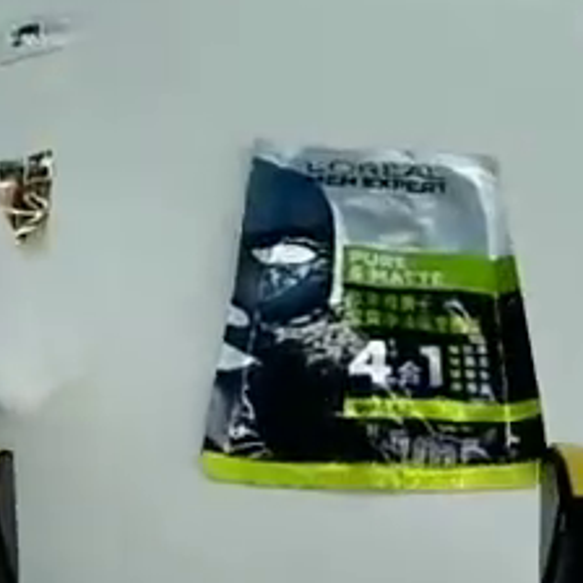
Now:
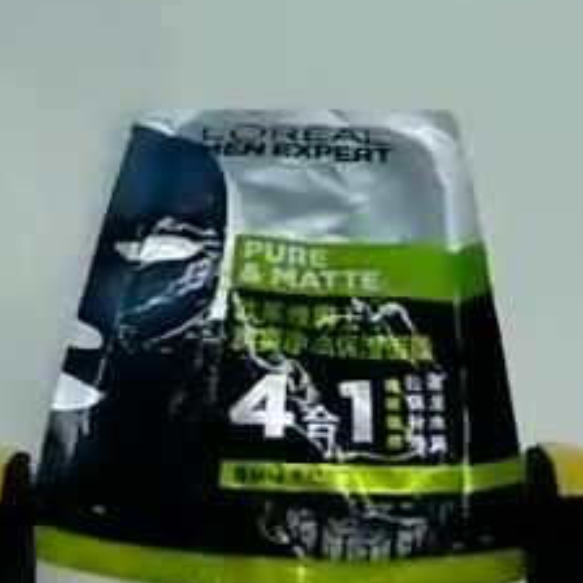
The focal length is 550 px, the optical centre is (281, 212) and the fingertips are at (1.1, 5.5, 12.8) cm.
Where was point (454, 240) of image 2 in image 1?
[493, 252]
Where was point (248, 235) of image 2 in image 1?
[351, 246]
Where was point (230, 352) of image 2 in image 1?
[346, 327]
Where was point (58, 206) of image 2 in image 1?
[194, 219]
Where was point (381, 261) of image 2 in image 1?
[443, 265]
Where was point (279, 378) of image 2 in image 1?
[379, 344]
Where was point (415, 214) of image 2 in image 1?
[465, 232]
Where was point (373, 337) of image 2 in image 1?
[440, 317]
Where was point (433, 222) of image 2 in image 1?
[478, 238]
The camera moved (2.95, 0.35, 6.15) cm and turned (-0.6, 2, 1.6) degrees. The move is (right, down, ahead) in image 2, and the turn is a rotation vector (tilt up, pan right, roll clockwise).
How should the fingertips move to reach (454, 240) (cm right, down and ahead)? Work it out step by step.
Same point in image 1: (493, 252)
Lens distortion: too large to triangulate
Depth ~ 15.6 cm
Right of the camera ~ 5.1 cm
Down from the camera ~ 0.8 cm
From the fingertips = (right, down, depth) - fingertips = (5.1, 0.8, 15.6) - (1.1, 5.5, 12.8) = (4.0, -4.7, 2.8) cm
Between the fingers? no
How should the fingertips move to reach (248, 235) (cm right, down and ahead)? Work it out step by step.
Same point in image 1: (351, 246)
Lens distortion: small
Without the rotation = (351, 246) rotated by (0.6, -2, -1.6) degrees = (332, 238)
Parallax in x = 332 - 248 = 84 px
Pixels from centre = 332 - 281 = 51 px
Depth = (focal length * move right - pixels from centre * move ahead) / parallax = (550 * 2.95 - 51 * 6.15) / 84 = (1622.5 - 313.65) / 84 = 1308.85 / 84 = 15.6 cm
Right of the camera = (x - centre x) * depth / focal length = (248 - 281) * 15.6 / 550 = -0.9 cm
Down from the camera = (y - centre y) * depth / focal length = (235 - 212) * 15.6 / 550 = 0.7 cm
From the fingertips = (right, down, depth) - fingertips = (-0.9, 0.7, 15.6) - (1.1, 5.5, 12.8) = (-2.0, -4.8, 2.8) cm
Between the fingers? no
